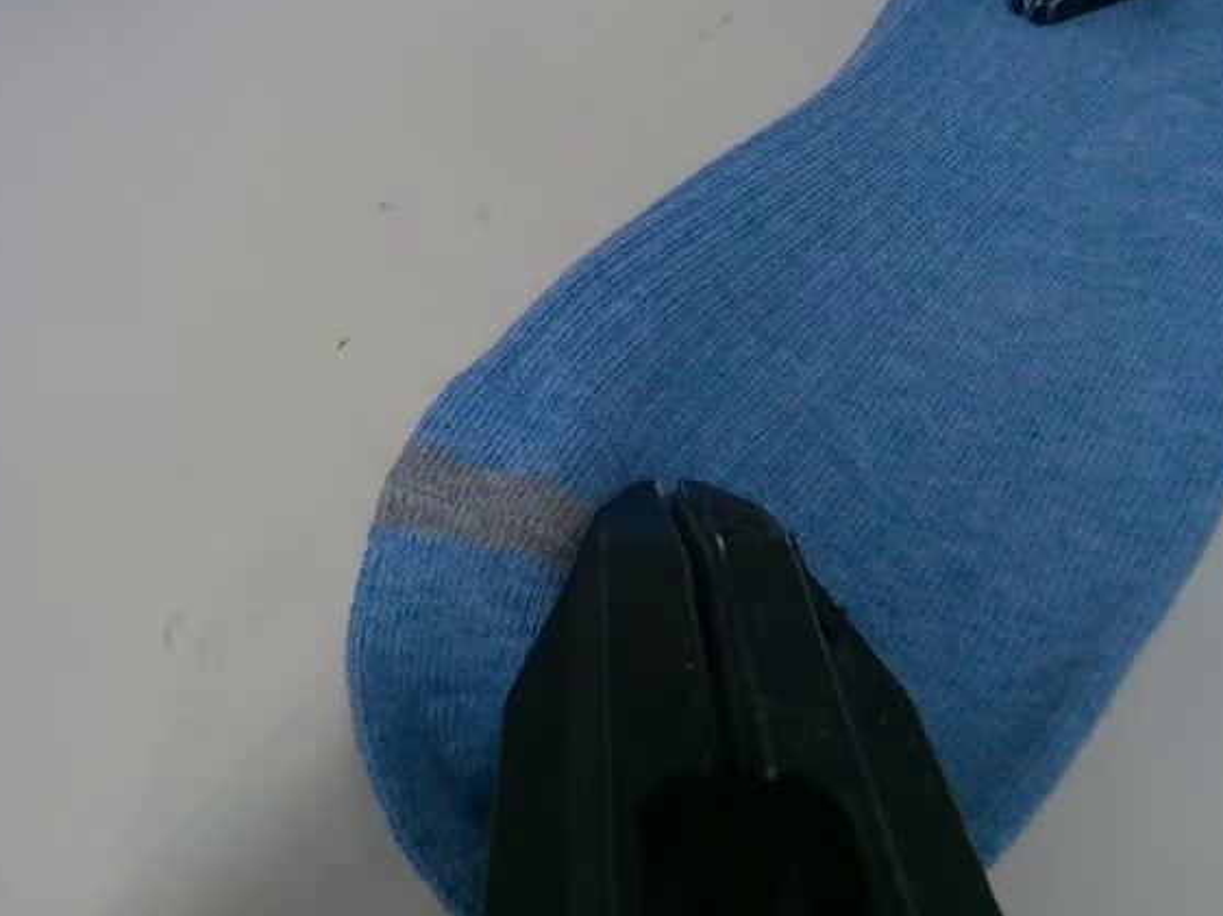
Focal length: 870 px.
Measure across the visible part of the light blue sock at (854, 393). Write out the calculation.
True span: about 7.4 cm
Endpoints: (663, 200), (1124, 665)
Span in pixels = sqrt((1124 - 663)^2 + (665 - 200)^2) = 655 px
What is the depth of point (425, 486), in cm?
8.9
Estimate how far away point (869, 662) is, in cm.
6.8
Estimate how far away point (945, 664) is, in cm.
8.9
